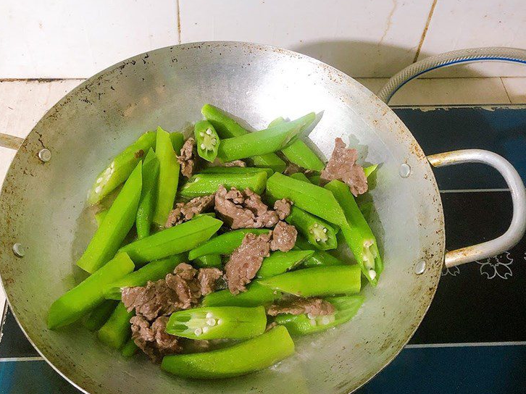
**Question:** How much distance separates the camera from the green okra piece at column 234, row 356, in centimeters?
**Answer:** Depth: 49.2 centimeters.

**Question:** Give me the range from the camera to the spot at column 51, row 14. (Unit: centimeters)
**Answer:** That's 65.8 centimeters.

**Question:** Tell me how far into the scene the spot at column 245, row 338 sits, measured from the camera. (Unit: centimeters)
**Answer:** Maybe 50.6 centimeters.

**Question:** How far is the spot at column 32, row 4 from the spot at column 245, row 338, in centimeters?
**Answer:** 34.4 centimeters or so.

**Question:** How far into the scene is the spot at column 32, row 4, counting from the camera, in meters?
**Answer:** It's 0.647 meters away.

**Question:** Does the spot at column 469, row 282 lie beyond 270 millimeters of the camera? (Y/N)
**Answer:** Y

